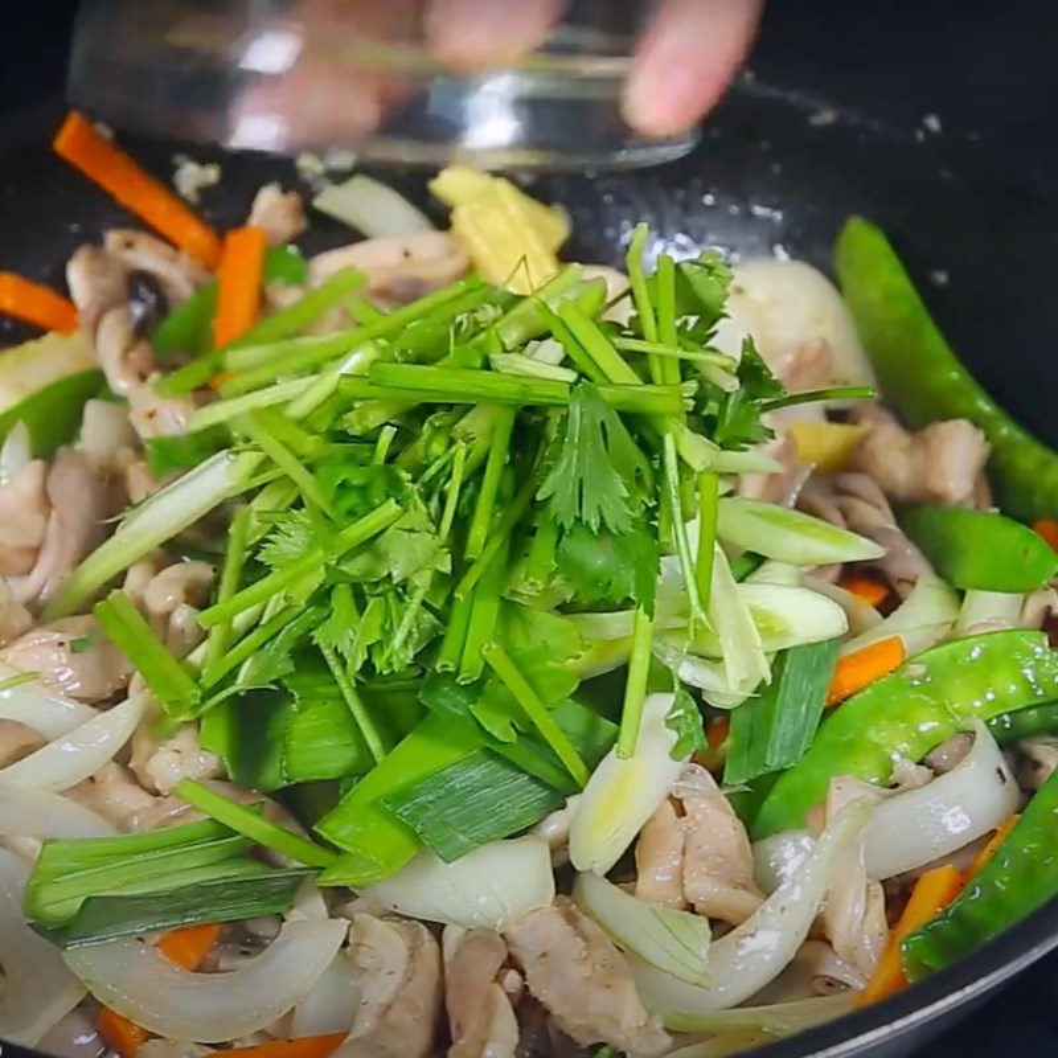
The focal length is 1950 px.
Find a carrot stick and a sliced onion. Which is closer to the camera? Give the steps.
Carrot stick: pixel (135, 188), depth ≈ 50.9 cm
Sliced onion: pixel (208, 993), depth ≈ 36.7 cm
Depths: 36.7 < 50.9
Closer: sliced onion
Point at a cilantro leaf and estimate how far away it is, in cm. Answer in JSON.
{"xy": [595, 468], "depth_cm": 36.6}
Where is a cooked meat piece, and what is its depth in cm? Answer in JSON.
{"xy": [66, 527], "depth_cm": 44.2}
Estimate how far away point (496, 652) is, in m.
0.372
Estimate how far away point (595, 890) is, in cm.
38.3
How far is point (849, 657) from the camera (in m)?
0.414
